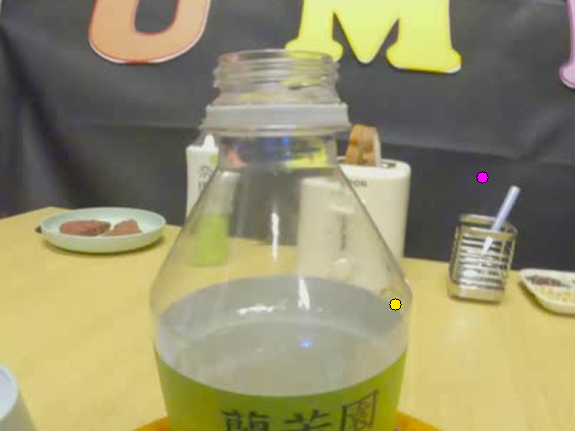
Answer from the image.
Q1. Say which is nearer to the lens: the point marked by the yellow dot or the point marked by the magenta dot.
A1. The point marked by the yellow dot.

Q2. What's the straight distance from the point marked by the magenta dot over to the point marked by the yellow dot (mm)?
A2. 779 mm.

